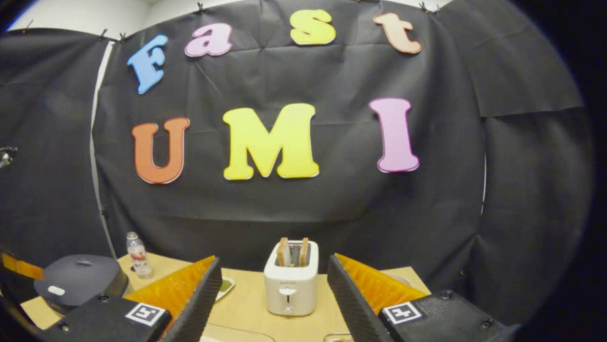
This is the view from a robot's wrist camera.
I need the depth offset of the spot at (x=292, y=130) relative to the spot at (x=327, y=334), please. Answer: The spot at (x=292, y=130) sits 430 mm further back.
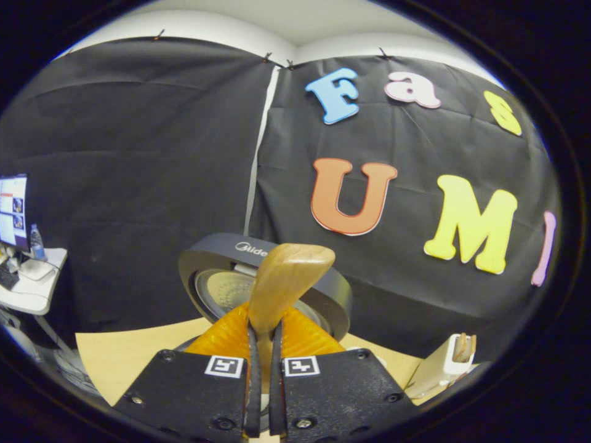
I need the depth offset of the spot at (x=284, y=221) relative to the spot at (x=255, y=243), please. Answer: The spot at (x=284, y=221) sits 641 mm further back.
